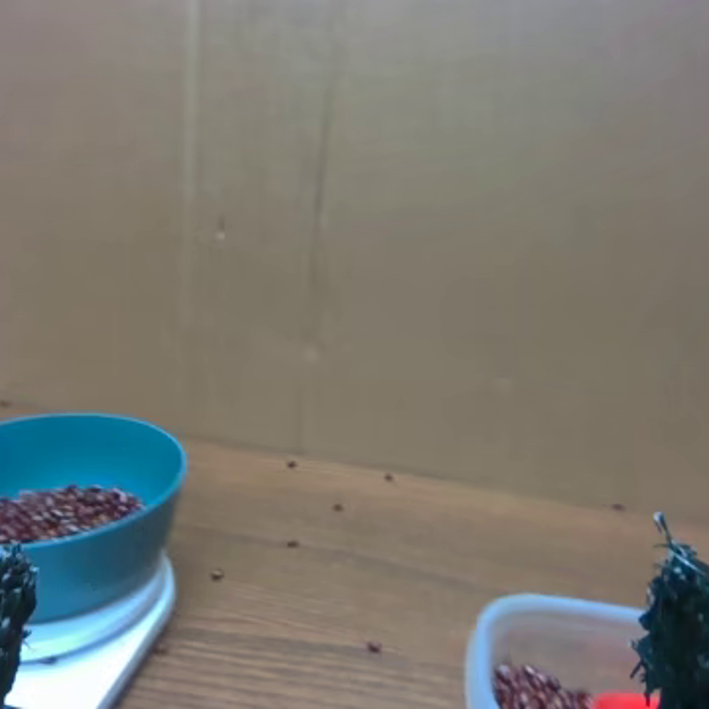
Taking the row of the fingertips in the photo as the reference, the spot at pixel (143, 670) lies below it.
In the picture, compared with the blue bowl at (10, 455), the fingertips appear lower.
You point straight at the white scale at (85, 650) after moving 15 cm left and 23 cm down.
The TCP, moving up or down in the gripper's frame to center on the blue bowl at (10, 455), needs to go 18 cm down.
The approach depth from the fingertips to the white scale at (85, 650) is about 18 cm.
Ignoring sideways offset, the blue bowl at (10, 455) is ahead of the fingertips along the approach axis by 30 cm.
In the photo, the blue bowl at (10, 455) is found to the left of the gripper.
